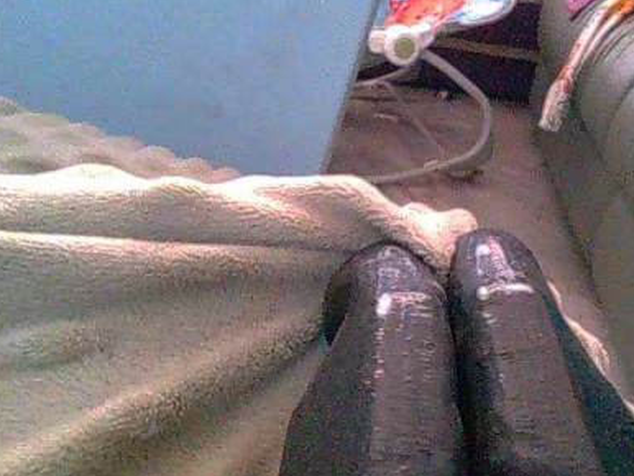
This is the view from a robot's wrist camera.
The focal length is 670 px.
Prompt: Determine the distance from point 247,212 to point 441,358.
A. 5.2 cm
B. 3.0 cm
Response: A.

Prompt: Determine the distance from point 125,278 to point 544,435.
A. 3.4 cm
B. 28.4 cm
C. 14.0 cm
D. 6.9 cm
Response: D.

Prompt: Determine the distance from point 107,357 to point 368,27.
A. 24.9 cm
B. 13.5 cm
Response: A.

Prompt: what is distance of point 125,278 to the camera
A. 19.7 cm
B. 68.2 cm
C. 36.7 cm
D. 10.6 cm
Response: D.

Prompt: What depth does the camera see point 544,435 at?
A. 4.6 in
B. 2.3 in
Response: B.

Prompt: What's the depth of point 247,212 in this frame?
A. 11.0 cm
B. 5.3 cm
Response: A.

